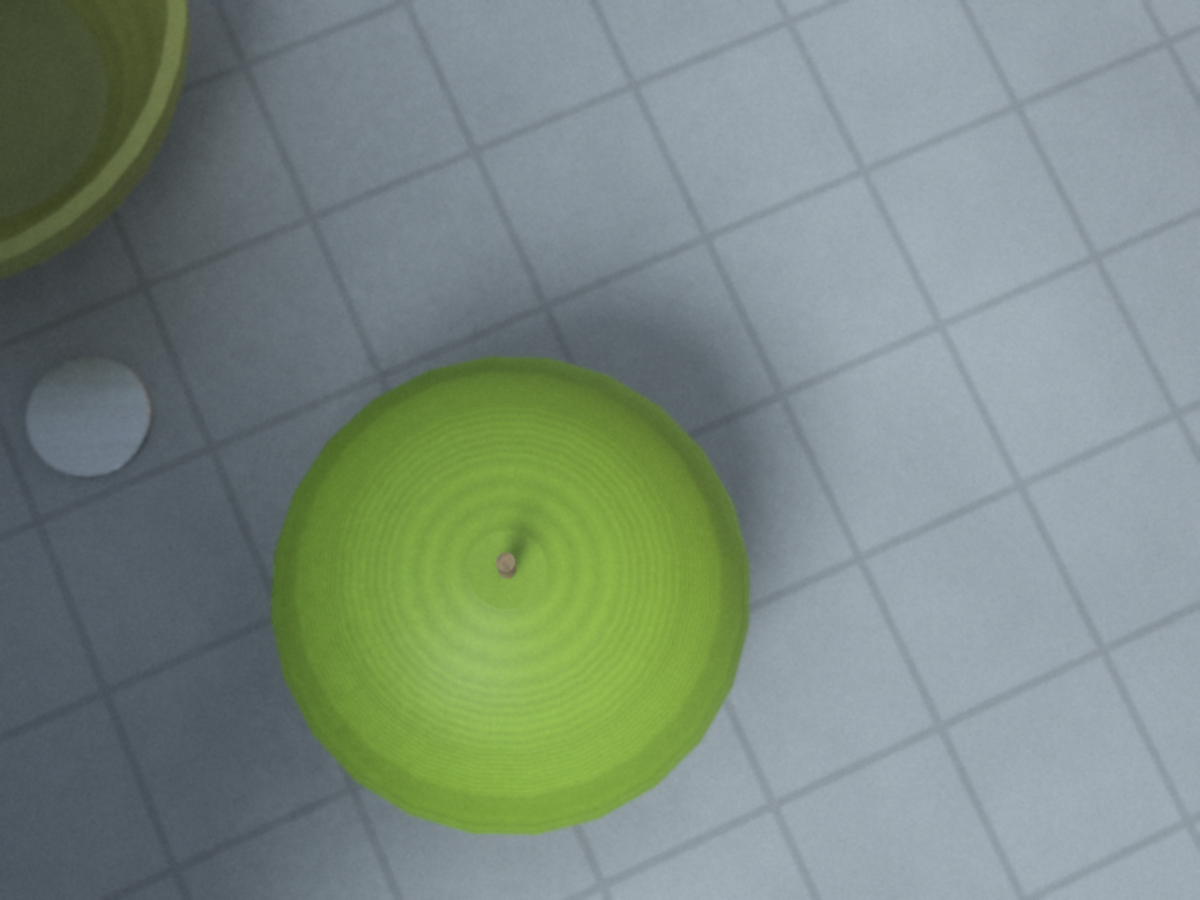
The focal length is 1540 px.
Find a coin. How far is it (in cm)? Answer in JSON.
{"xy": [89, 417], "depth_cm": 28.1}
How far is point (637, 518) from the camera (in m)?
0.218
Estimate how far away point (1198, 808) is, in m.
0.278
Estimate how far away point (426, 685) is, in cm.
21.2
